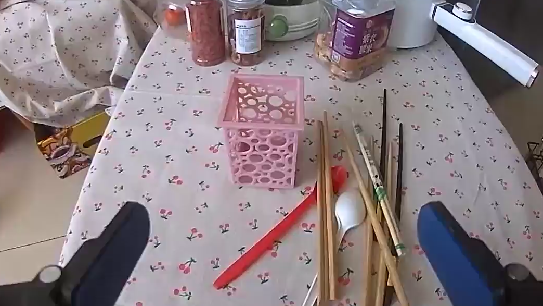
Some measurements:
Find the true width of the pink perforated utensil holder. About 2.6 inches
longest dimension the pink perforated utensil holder About 4.6 inches
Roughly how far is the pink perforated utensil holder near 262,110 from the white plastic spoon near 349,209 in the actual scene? About 5.5 inches
